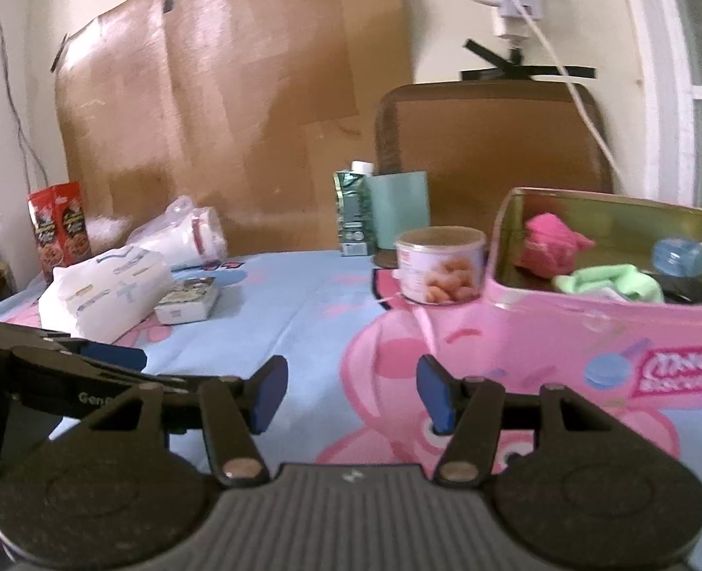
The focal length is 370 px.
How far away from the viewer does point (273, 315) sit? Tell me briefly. I'd estimate 333 millimeters.
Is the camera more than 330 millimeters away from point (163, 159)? Yes.
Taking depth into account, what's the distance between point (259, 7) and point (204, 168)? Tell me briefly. About 289 millimeters.
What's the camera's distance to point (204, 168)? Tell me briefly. It's roughly 570 millimeters from the lens.
